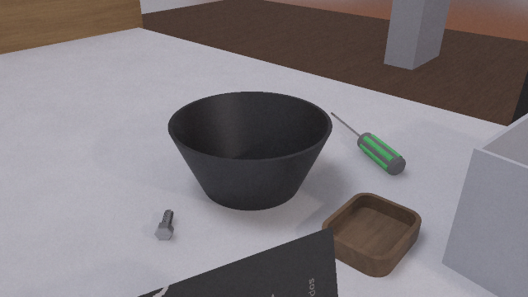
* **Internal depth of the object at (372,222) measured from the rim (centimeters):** 1.3 cm
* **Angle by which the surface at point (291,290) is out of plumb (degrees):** 15°
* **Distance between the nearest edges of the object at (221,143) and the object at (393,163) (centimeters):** 7.0 cm
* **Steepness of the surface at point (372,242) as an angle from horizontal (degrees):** 0°
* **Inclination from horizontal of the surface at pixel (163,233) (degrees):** 89°
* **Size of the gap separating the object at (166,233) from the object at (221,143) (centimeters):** 3.3 cm
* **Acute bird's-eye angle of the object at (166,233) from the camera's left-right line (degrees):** 88°
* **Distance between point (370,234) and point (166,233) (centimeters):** 15.8 cm
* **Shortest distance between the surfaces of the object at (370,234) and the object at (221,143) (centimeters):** 4.1 cm
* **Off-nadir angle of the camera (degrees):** 61°
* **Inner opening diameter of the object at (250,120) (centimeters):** 13.7 cm
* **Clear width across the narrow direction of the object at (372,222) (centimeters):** 4.9 cm
